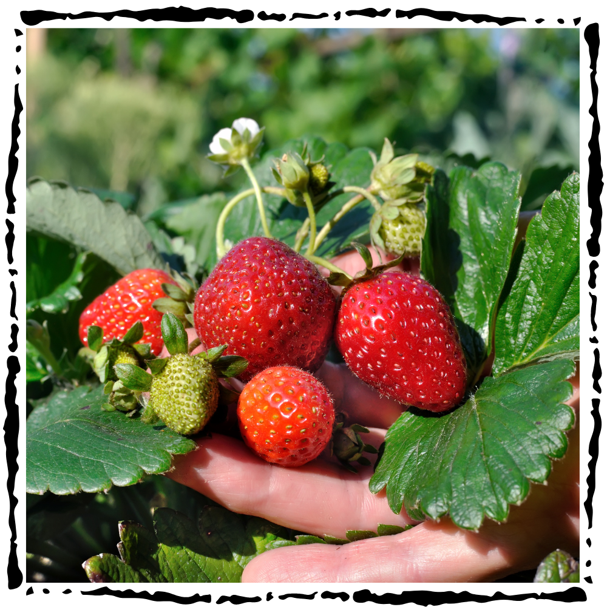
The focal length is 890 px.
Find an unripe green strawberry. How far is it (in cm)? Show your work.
Location: (185, 393)
Edge pixels: (182, 433), (187, 354)
Apparent span = sqrt((187 - 182)^2 + (433 - 354)^2) = 79 px
Real span: about 2.1 cm
Depth = focal length * real span / apparent span = 890 * 2.1 / 79 = 23.7 cm
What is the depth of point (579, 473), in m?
0.245
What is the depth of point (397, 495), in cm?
23.6
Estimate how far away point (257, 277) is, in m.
0.246
